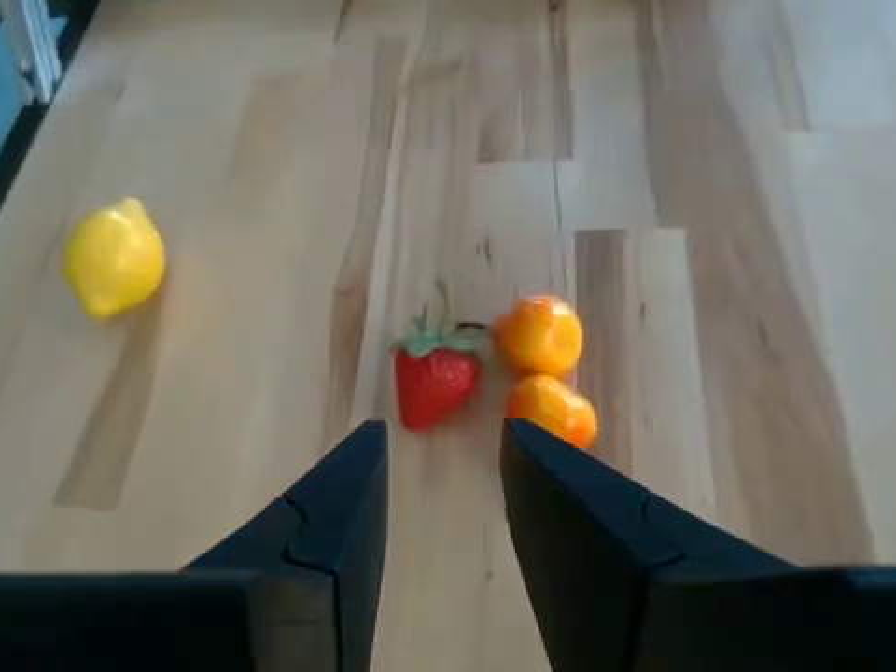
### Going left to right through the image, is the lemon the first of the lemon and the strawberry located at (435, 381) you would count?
yes

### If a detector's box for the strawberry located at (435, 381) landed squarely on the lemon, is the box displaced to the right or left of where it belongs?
left

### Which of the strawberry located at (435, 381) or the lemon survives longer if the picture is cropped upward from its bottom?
the lemon

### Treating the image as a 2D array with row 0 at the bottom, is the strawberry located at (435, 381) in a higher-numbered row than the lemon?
no

